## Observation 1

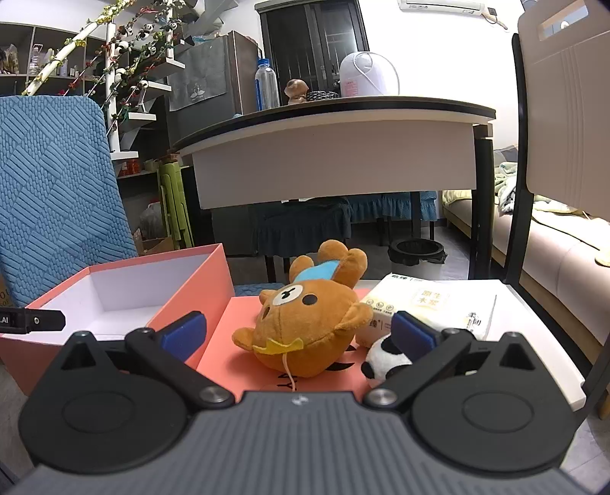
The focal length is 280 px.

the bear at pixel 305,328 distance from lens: 232 mm
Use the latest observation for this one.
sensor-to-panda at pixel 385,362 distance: 202 mm
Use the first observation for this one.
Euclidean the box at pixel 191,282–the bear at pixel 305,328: 163 mm
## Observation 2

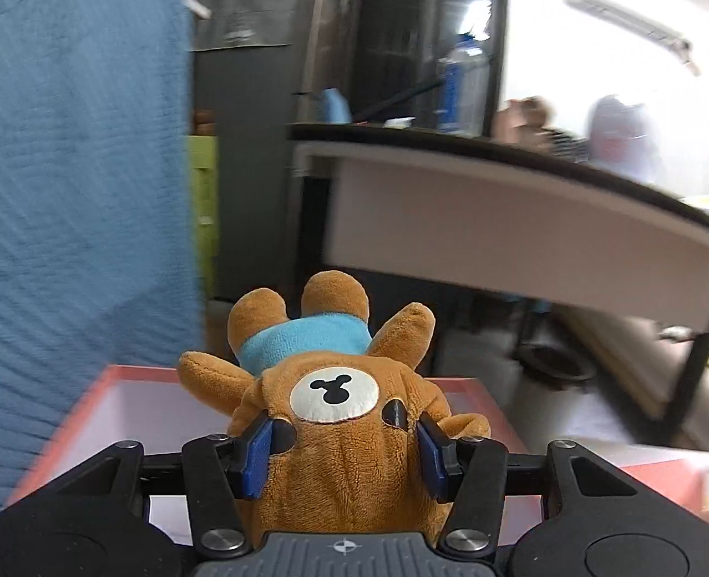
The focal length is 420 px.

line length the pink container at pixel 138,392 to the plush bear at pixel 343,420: 282 mm
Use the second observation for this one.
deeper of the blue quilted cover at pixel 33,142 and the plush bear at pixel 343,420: the blue quilted cover
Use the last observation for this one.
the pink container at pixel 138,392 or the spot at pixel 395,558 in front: the spot at pixel 395,558
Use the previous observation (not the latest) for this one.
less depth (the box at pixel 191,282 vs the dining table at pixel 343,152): the box
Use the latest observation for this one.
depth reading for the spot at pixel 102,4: 227 mm
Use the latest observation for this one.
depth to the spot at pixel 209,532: 58 mm
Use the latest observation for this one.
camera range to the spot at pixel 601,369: 1492 mm
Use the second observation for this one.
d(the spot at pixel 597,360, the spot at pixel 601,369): 55 mm
